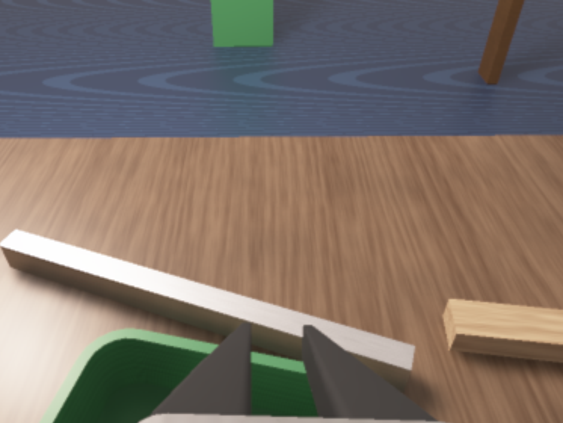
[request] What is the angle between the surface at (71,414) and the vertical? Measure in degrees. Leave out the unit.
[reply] 0
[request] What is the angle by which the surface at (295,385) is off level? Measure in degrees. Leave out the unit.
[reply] 90
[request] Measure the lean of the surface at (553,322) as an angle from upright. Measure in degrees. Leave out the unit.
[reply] 90
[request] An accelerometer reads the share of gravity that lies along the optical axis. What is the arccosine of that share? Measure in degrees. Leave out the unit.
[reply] 50
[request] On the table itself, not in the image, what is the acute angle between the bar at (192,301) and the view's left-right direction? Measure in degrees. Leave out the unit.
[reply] 19
